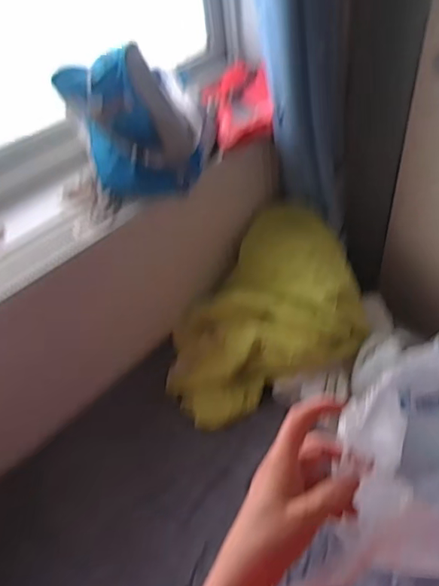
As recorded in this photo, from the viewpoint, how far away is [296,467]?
394 millimetres

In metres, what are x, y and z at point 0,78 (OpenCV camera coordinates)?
(-0.484, -0.506, 1.354)

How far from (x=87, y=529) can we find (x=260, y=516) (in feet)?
3.715

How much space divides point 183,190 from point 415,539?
910 mm

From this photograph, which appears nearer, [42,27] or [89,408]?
[42,27]

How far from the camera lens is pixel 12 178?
1327 millimetres

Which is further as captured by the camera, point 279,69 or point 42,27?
point 42,27

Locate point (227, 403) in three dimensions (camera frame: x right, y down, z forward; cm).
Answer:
(4.3, 31.1, 147.6)

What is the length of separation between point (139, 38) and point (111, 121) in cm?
55.9

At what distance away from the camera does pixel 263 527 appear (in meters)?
0.367

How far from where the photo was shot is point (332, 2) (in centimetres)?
124.5

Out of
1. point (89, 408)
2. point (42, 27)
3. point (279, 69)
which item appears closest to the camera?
point (279, 69)

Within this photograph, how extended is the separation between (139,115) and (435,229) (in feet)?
3.137

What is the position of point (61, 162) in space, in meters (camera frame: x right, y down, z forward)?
(-0.350, -0.313, 1.348)

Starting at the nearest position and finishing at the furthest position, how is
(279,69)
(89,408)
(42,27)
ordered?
(279,69)
(42,27)
(89,408)

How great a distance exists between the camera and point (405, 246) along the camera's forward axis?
1.651 metres

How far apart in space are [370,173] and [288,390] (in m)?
0.996

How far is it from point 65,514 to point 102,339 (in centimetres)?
45.4

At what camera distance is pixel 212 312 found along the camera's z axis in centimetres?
159.5

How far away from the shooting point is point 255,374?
1.448m

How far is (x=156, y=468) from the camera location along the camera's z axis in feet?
4.707

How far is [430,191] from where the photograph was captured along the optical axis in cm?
148.1
